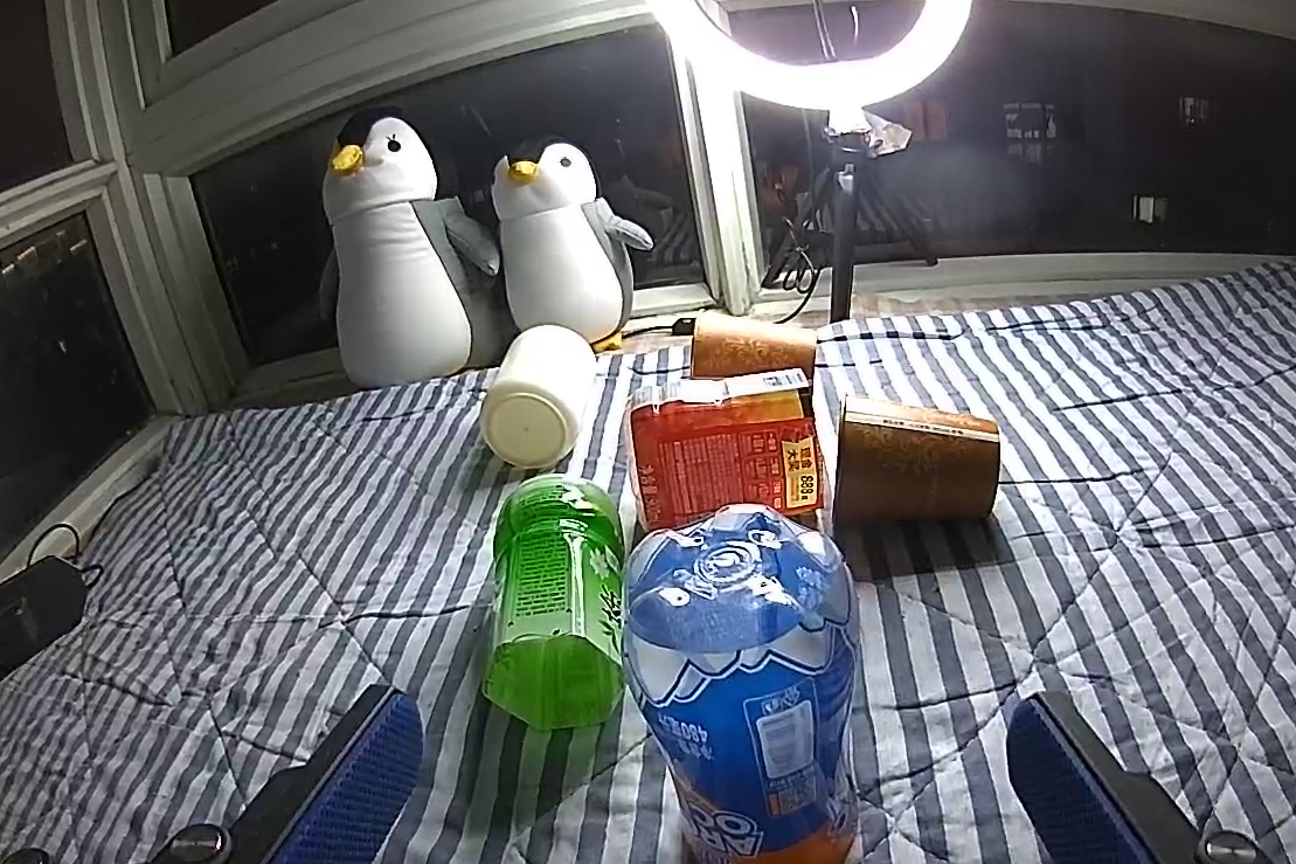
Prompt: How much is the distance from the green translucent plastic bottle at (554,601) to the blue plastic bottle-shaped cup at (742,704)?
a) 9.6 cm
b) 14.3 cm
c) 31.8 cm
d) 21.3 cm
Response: b

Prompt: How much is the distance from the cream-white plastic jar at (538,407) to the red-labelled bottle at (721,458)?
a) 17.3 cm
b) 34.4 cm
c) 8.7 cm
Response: a

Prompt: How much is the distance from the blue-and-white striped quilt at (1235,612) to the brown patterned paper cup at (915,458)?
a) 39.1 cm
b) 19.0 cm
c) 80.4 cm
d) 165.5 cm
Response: b

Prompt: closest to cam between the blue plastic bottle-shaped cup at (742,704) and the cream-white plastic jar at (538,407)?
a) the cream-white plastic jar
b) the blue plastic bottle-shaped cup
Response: b

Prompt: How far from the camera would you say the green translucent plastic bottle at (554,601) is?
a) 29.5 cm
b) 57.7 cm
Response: a

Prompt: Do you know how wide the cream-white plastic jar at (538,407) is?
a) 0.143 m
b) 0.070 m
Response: b

